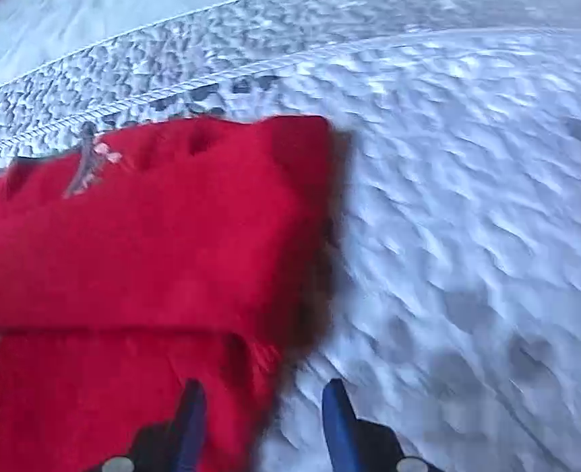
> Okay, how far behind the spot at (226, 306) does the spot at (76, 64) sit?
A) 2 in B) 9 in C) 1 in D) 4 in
B
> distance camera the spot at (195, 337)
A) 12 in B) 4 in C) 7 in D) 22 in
C
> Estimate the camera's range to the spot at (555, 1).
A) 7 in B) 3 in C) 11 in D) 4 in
C
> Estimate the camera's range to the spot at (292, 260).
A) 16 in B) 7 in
B
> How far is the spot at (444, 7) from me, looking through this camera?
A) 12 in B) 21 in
A
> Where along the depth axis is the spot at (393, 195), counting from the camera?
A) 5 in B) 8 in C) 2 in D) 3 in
B
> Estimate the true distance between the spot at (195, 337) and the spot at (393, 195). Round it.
5 in
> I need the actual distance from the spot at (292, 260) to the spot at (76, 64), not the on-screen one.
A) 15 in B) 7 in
A
